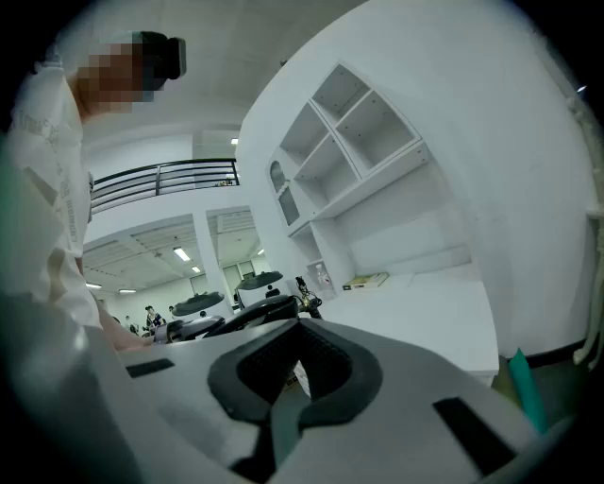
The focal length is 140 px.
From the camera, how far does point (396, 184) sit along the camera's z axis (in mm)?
597

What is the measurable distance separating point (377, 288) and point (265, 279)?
0.99 metres

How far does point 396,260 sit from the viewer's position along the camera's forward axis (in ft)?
2.24

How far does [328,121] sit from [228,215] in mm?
2304

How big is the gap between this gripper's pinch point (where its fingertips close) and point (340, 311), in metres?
0.55

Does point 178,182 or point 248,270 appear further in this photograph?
point 248,270

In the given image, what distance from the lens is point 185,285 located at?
3415 millimetres

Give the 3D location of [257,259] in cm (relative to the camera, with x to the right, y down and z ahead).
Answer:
(-117.4, 37.9, 352.6)

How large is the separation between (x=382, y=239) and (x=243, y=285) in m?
1.22

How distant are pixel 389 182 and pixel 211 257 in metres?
2.02

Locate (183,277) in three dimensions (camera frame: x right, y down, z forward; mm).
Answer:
(-3529, 967, 3440)

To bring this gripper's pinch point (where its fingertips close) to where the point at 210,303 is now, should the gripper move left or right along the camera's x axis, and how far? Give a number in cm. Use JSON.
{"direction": "left", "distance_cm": 72.3}

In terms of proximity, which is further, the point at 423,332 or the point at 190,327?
the point at 423,332

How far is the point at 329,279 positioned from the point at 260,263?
302.3cm

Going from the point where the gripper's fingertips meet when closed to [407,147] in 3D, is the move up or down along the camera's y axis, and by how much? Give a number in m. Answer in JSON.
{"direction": "up", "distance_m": 0.373}

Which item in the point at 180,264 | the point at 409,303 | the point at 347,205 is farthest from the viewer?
the point at 180,264

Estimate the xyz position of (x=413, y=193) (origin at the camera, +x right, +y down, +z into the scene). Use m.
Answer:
(0.511, -0.237, 0.545)

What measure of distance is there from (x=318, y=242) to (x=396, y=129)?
2.336 feet

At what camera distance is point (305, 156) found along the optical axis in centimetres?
97.7

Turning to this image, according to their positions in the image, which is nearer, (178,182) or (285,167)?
(285,167)

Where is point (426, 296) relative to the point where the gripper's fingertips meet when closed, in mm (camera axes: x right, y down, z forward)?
(420, 121, 273)

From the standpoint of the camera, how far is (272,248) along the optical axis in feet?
5.97

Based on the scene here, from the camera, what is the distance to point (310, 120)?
709 mm

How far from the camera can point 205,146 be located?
2887 mm

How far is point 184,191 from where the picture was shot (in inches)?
65.03

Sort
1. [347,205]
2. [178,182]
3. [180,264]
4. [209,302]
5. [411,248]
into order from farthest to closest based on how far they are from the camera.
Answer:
[180,264], [178,182], [209,302], [347,205], [411,248]

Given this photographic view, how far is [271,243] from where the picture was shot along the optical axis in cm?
181.9
